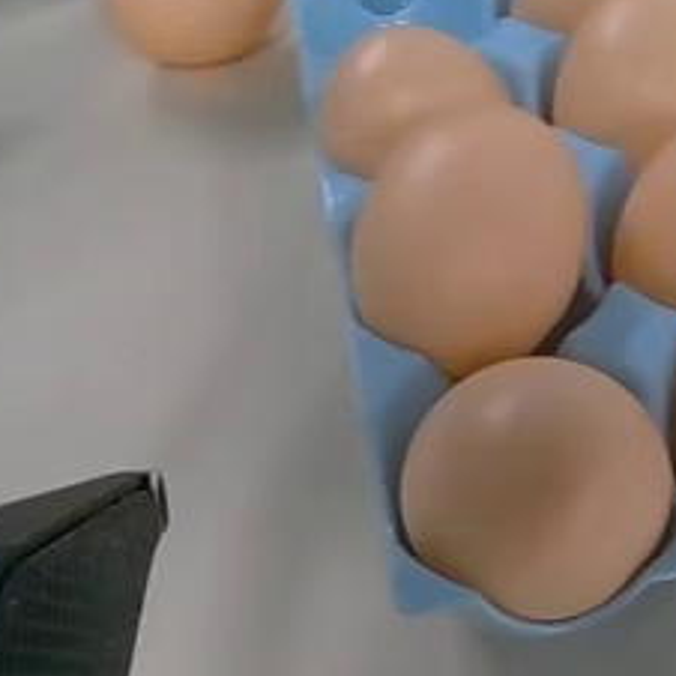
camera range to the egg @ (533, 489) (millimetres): 170
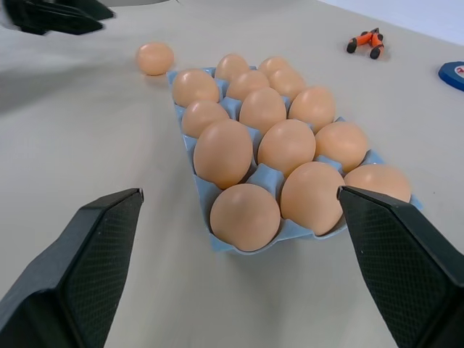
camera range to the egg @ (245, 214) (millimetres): 160
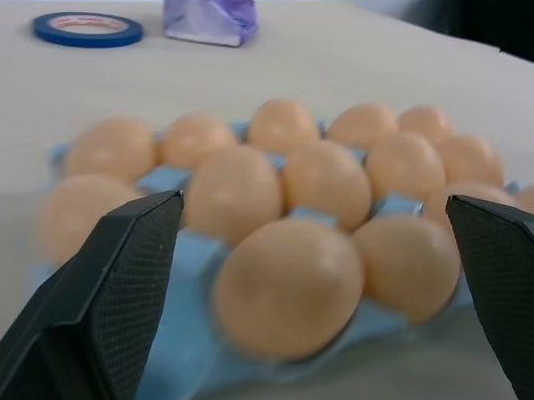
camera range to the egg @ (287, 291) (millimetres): 108
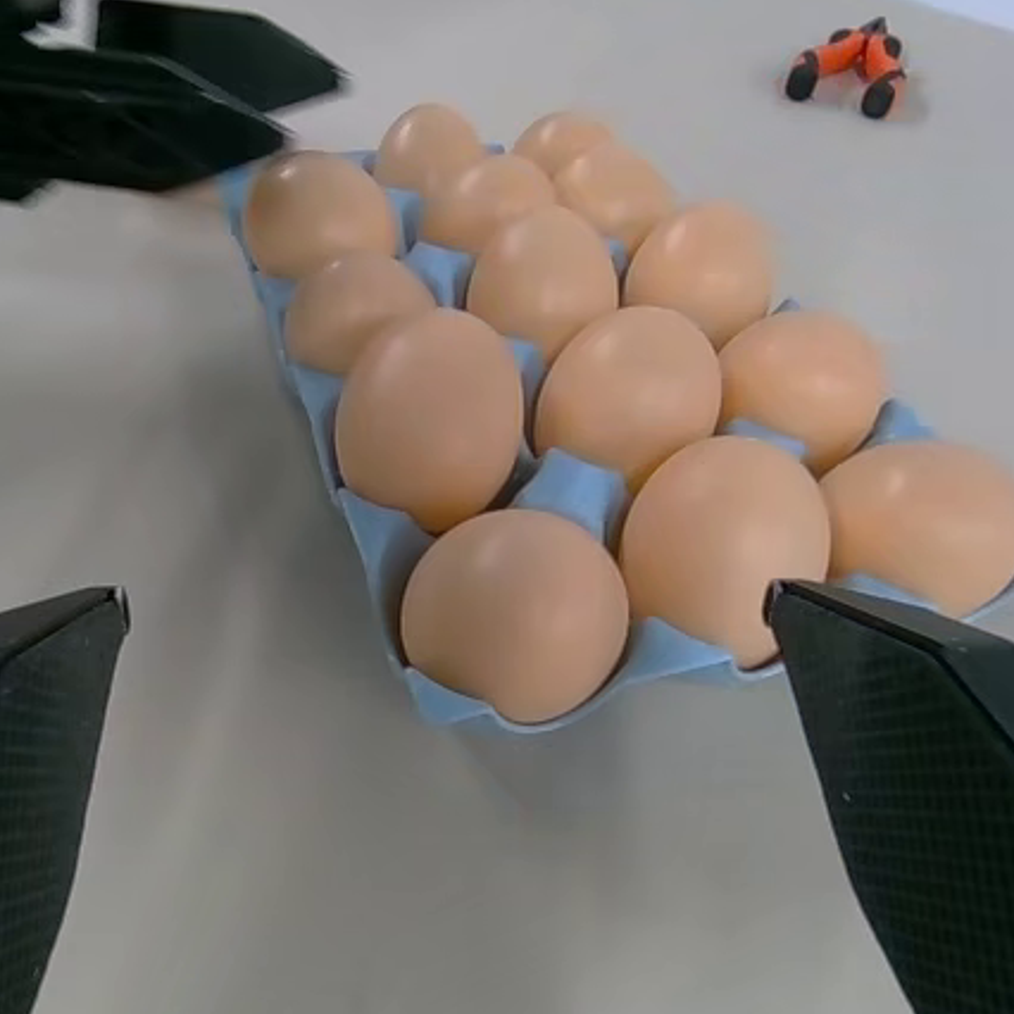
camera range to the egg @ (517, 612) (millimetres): 165
